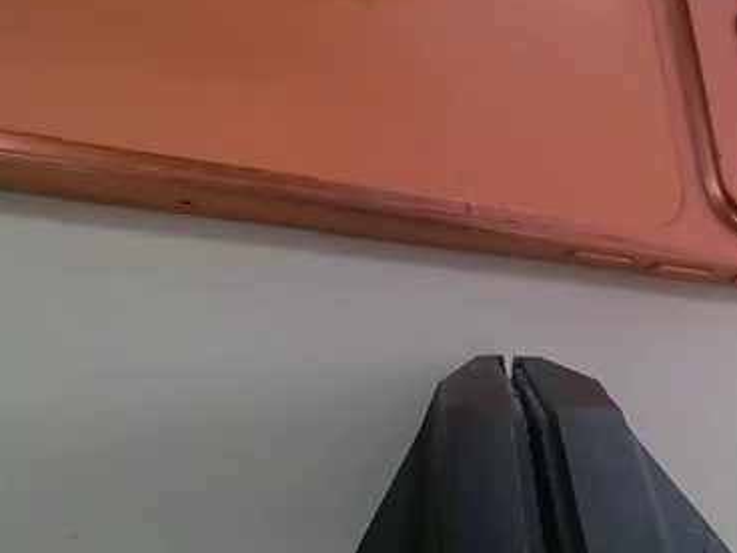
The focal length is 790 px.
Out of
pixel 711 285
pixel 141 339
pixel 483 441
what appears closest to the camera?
pixel 483 441

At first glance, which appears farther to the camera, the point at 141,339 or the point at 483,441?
the point at 141,339

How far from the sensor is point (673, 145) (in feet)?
0.42

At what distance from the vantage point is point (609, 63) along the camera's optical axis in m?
0.13

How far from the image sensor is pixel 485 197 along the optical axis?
11.0 cm

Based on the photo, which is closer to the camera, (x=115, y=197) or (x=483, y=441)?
(x=483, y=441)

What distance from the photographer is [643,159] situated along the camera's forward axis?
125 millimetres

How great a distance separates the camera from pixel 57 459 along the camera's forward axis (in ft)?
0.29

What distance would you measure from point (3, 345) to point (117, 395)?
0.044ft

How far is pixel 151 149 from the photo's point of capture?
97 mm

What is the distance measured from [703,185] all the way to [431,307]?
0.05 metres

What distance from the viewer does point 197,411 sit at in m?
0.09

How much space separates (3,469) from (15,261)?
2.4 cm

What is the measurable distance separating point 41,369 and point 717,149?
107mm

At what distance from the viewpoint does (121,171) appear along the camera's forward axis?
3.77 inches

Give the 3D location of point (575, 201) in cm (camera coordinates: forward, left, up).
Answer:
(11.6, -3.1, 1.1)

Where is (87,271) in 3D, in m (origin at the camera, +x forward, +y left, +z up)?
(0.096, 0.033, 0.000)

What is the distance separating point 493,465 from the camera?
0.07 meters

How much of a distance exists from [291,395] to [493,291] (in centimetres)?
3.3

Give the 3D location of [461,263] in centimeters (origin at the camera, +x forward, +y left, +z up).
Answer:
(11.1, -1.3, 0.2)

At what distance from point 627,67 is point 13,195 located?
9.5 cm

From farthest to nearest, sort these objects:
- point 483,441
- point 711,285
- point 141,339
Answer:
point 711,285, point 141,339, point 483,441

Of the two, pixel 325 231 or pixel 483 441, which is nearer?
pixel 483 441
